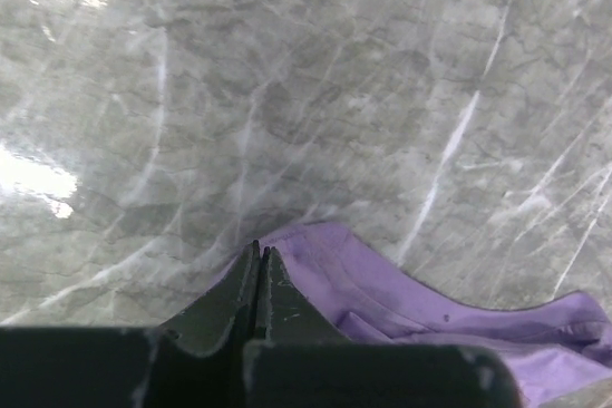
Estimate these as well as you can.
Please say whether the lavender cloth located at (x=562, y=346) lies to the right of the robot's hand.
yes
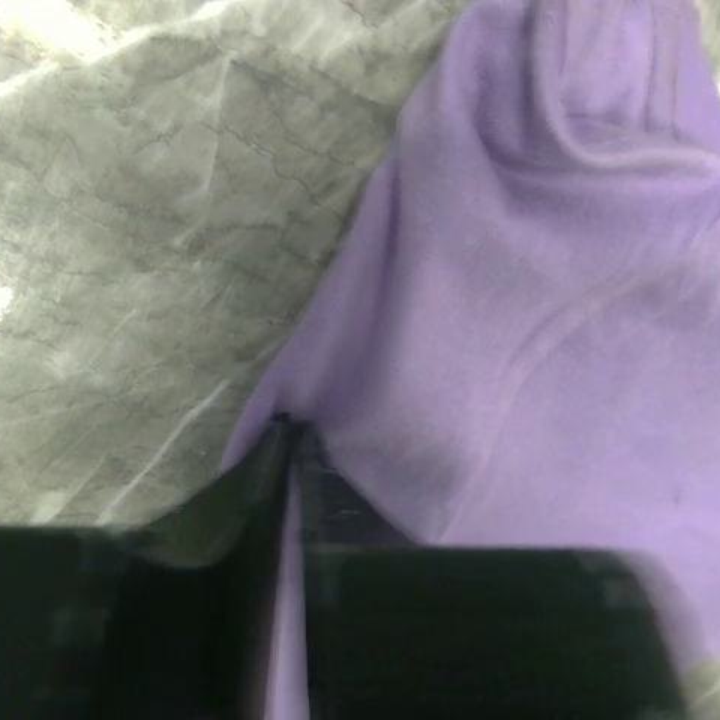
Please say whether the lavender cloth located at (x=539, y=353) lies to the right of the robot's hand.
yes
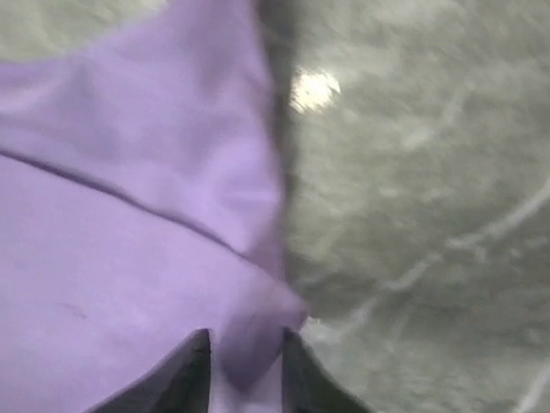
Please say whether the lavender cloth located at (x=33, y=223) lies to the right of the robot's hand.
no
